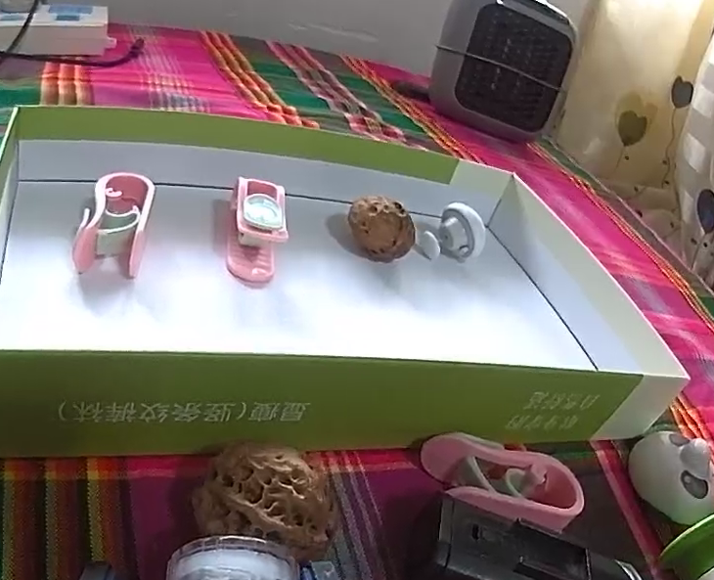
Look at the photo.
Operator: Camera-to-spot at (142, 377) range? Give it in centimeters. Number only.
Robot: 11.9
Operator: How far away does the spot at (473, 235) sit from the point where this was shot? Give it in centimeters. Number only.
Robot: 26.9
Operator: Which of the spot at (145, 283) or the spot at (423, 426) is the shorter distance from the camera?
Robot: spot at (423, 426)
Operator: From where this photo was taken, how far away is the spot at (658, 283)? Give it in centimeters. Number only.
Robot: 39.5
Operator: How far are the spot at (142, 377) and the spot at (473, 235) from each other? Give it in centimeters. Number only.
Robot: 18.4
Operator: The spot at (99, 544) and the spot at (243, 101): which one is nearer to the camera?
Robot: spot at (99, 544)
Operator: What is the Euclidean distance between the spot at (423, 426) and the spot at (658, 283)? Give it in centimeters. Number only.
Robot: 30.7
